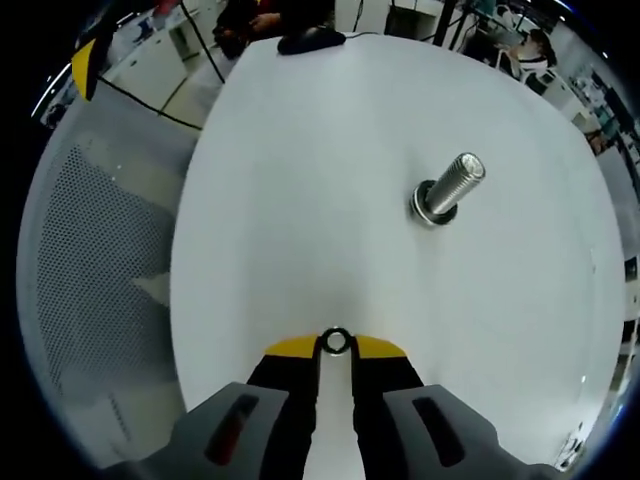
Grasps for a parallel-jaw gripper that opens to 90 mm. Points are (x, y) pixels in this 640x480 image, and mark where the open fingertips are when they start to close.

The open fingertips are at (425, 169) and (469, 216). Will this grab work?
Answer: Yes

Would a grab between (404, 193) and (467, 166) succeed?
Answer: Yes

